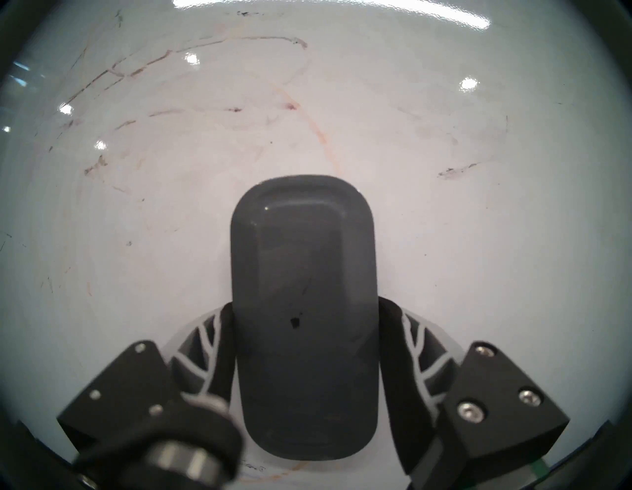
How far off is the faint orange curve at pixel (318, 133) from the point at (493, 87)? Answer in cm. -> 10.3 cm
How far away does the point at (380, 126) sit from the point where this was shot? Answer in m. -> 0.115 m
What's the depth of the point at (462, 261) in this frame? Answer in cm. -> 11.3 cm
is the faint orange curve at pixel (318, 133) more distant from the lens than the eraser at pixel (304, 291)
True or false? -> True
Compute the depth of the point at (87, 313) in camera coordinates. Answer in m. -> 0.124 m
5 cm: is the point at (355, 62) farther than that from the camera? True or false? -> True
